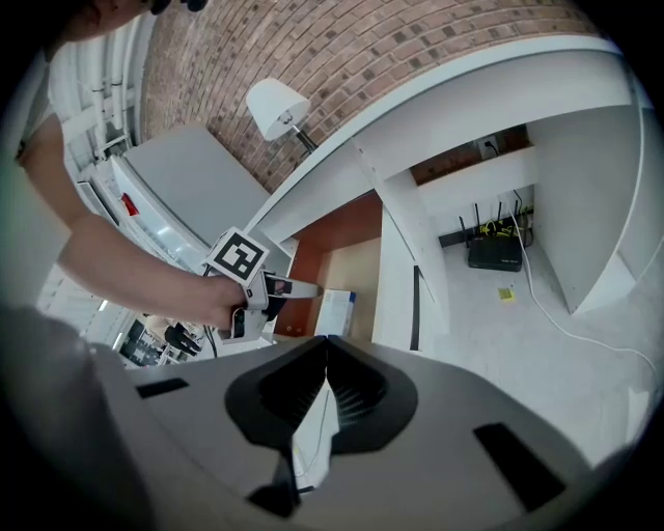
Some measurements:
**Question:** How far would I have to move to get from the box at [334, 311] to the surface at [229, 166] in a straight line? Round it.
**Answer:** 38 inches

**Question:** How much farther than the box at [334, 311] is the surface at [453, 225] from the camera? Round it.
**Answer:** 12 inches

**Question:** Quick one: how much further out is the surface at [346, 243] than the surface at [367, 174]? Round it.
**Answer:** 9 inches

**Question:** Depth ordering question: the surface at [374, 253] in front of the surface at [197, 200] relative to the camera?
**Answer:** Yep

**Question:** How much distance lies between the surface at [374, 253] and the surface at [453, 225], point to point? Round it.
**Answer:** 24 inches

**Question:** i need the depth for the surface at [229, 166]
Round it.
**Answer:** 29 inches

